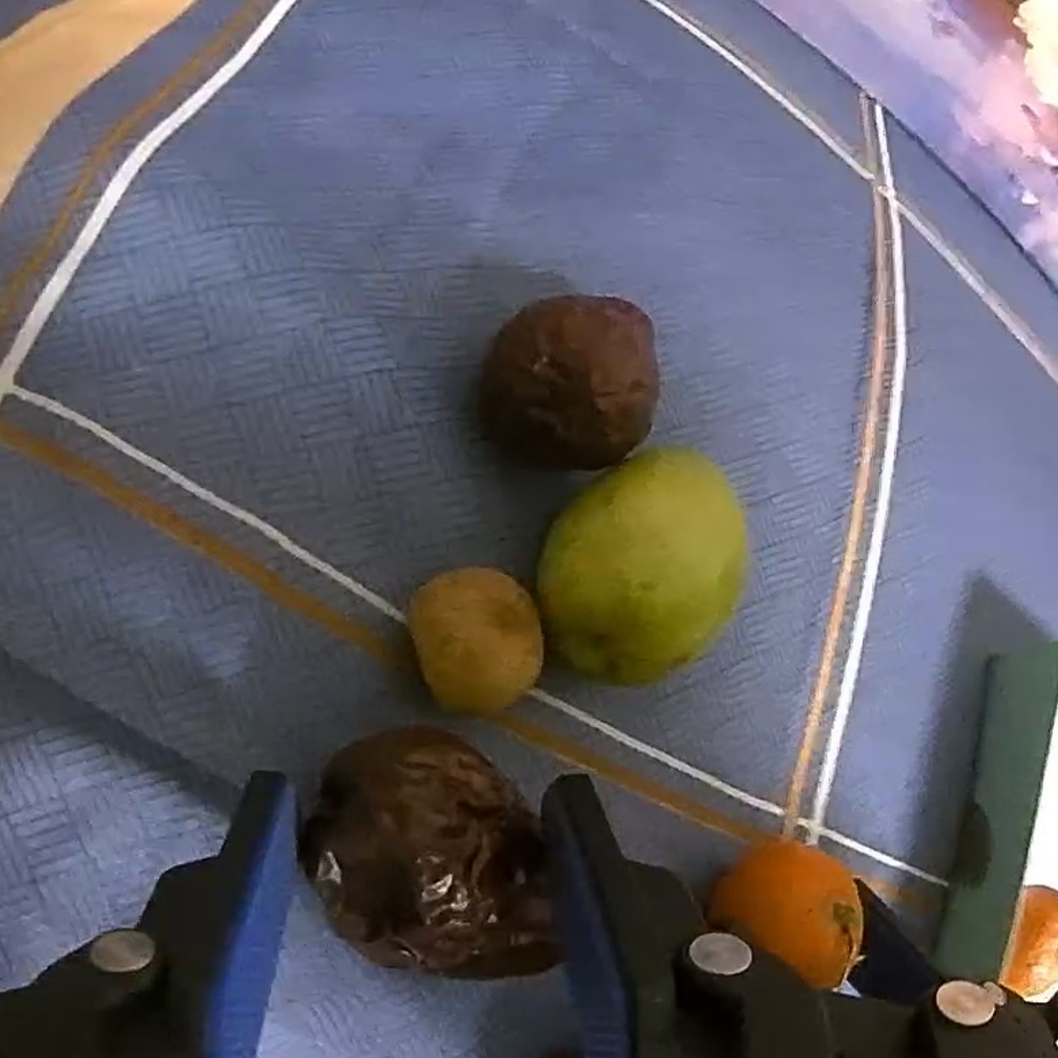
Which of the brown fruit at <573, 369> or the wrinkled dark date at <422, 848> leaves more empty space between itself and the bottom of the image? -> The brown fruit
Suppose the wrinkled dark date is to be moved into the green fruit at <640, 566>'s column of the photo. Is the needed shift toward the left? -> No
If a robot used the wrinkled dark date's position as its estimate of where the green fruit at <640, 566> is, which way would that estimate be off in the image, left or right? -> Left
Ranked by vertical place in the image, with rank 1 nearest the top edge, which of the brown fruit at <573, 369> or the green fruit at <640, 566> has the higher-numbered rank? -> The green fruit
